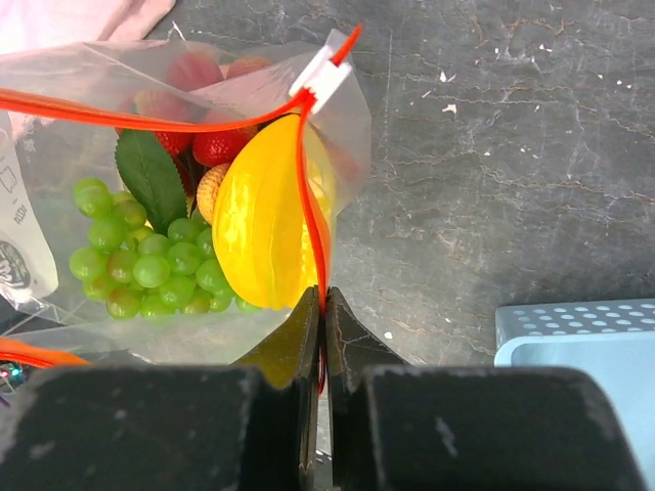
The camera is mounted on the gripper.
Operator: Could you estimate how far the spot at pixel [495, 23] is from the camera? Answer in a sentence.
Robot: Its depth is about 29.7 centimeters.
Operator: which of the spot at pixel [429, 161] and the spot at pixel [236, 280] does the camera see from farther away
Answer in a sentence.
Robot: The spot at pixel [429, 161], it's more distant.
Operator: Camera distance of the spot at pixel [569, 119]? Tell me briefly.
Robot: 29.9 centimeters from the camera.
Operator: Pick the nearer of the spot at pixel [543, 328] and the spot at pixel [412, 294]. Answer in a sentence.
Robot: It looks like the spot at pixel [543, 328] is nearer.
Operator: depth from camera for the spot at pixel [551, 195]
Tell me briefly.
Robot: Estimated at 31.3 centimeters.
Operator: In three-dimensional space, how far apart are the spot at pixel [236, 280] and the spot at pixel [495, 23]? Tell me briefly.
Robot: Best guess: 27.3 centimeters.
